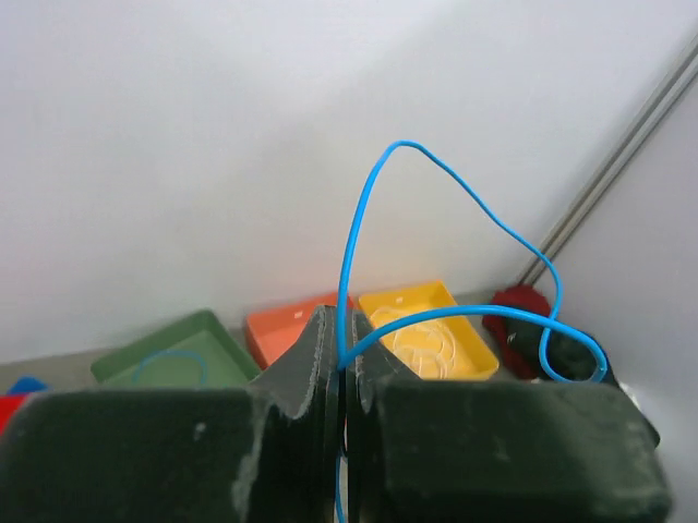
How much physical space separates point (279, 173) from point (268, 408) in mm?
514

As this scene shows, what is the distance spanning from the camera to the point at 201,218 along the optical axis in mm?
537

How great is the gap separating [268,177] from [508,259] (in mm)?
550

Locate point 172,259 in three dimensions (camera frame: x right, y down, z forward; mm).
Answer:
(-236, -5, 568)

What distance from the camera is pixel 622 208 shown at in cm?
72.7

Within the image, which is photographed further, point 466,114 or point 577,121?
point 577,121

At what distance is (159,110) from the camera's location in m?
0.42

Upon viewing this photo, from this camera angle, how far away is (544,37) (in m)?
0.51

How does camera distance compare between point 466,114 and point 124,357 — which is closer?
point 466,114

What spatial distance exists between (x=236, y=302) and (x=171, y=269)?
0.13 m

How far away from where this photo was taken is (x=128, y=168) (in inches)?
17.91

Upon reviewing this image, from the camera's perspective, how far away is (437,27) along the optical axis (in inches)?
18.07

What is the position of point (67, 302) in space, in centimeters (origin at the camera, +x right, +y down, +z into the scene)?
(-37.2, 5.1, 55.8)

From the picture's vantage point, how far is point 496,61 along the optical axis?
1.688 feet

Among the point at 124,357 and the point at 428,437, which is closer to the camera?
the point at 428,437

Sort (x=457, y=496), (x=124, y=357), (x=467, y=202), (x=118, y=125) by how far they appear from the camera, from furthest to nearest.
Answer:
(x=467, y=202) → (x=124, y=357) → (x=118, y=125) → (x=457, y=496)

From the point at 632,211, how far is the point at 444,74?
44.0cm

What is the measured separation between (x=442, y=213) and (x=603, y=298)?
0.36 meters

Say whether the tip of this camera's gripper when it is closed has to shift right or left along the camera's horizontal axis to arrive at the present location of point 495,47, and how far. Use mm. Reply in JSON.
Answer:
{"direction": "right", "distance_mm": 175}

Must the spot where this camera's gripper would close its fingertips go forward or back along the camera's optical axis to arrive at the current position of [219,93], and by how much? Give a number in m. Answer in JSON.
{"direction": "forward", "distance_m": 0.282}

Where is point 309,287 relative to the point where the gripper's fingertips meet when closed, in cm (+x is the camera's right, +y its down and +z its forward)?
(-6.4, 2.0, 56.2)

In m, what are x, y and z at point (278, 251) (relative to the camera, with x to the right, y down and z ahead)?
(-0.104, -0.018, 0.624)

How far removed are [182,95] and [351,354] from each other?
40.9cm

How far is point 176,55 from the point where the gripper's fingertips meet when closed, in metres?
0.36

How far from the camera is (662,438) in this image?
702 millimetres

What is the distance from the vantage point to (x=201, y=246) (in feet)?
1.87

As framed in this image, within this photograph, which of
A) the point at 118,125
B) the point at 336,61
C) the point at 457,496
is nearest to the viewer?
the point at 457,496
